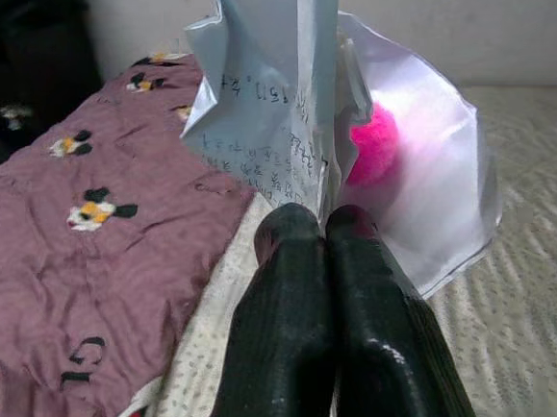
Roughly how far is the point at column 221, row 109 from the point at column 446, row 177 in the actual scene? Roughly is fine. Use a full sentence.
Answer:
Measured point to point, the point at column 221, row 109 and the point at column 446, row 177 are 75 mm apart.
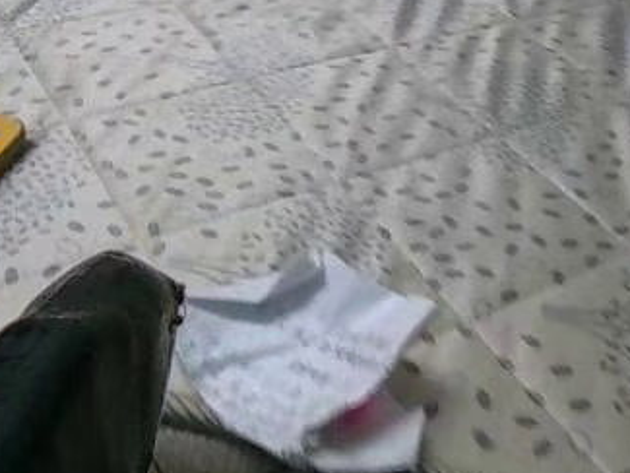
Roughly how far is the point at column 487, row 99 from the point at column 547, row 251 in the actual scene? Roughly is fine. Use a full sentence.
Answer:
Measured point to point, the point at column 487, row 99 and the point at column 547, row 251 are 127 mm apart.
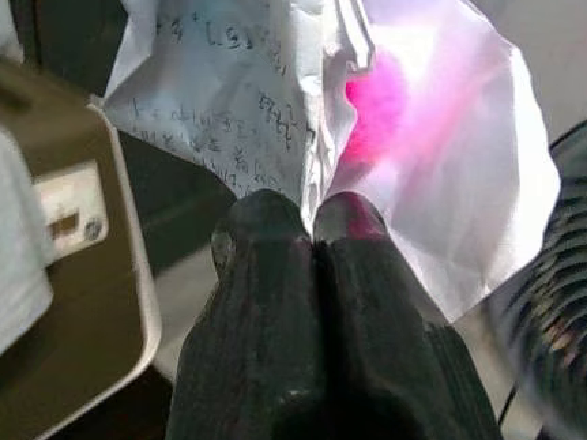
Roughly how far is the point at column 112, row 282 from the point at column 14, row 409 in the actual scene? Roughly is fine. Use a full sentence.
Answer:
Measured point to point, the point at column 112, row 282 and the point at column 14, row 409 are 84 mm apart.
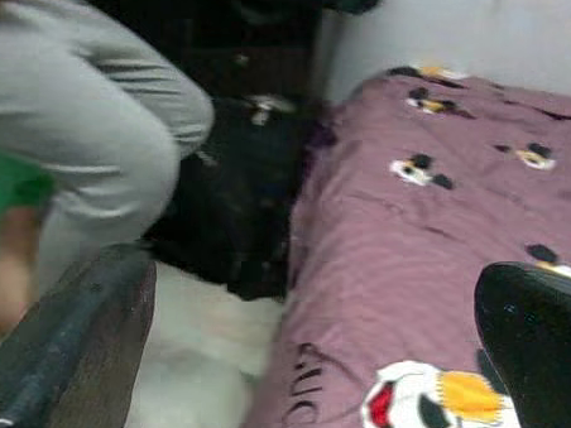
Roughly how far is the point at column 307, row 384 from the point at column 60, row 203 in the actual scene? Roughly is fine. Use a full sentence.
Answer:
Measured point to point, the point at column 307, row 384 and the point at column 60, row 203 are 441 mm apart.
